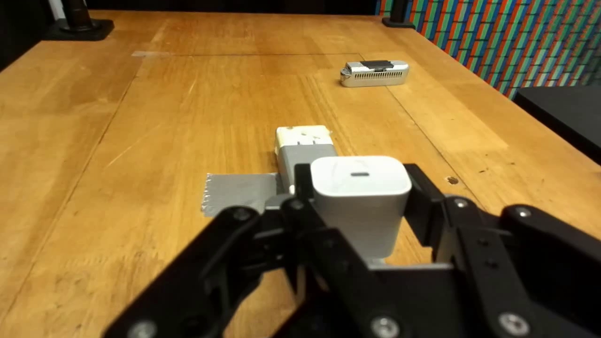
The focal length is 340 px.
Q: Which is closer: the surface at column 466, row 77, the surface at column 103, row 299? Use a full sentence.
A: Looking at the surface at column 466, row 77 and the surface at column 103, row 299, the camera sits closer to the surface at column 103, row 299.
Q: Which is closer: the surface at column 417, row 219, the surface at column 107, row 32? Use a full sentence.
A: Looking at the surface at column 417, row 219 and the surface at column 107, row 32, the camera sits closer to the surface at column 417, row 219.
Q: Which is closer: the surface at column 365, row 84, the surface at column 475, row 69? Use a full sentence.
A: Looking at the surface at column 365, row 84 and the surface at column 475, row 69, the camera sits closer to the surface at column 365, row 84.
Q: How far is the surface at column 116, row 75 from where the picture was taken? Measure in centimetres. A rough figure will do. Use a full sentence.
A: The estimated depth of the surface at column 116, row 75 from the camera is 42 centimetres.
